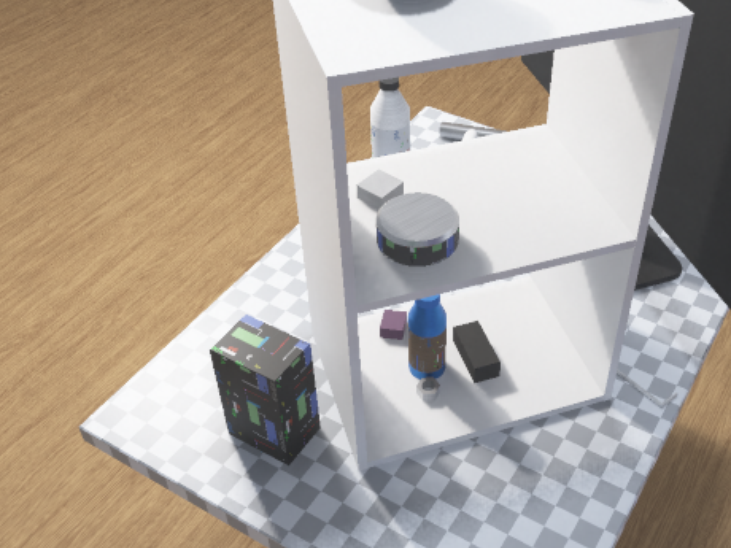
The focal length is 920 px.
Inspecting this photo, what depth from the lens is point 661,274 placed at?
4.151ft

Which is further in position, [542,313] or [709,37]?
[542,313]

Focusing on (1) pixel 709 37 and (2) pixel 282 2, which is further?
(1) pixel 709 37

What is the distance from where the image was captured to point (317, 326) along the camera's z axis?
45.35 inches

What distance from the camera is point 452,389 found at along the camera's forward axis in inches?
44.56

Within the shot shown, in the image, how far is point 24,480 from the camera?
1903 mm

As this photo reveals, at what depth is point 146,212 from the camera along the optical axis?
251.0 cm

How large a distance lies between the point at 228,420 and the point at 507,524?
0.344m

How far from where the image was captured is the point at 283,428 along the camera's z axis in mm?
1029

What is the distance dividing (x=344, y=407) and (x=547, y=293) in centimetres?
33.7

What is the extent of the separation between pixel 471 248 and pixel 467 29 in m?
0.256

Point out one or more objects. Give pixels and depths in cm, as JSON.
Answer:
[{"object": "block", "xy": [379, 189], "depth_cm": 98.5}, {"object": "box", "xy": [267, 388], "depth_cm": 99.0}, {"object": "can", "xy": [417, 229], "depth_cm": 91.0}]

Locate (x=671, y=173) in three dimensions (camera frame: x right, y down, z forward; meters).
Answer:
(0.371, -0.121, 1.083)

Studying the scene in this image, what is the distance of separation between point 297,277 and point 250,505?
0.369 metres

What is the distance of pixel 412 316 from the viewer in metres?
1.087

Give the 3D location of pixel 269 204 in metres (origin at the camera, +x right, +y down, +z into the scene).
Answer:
(-0.260, -0.191, 2.514)

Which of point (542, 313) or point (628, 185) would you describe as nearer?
point (628, 185)

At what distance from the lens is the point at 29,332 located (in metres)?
2.202
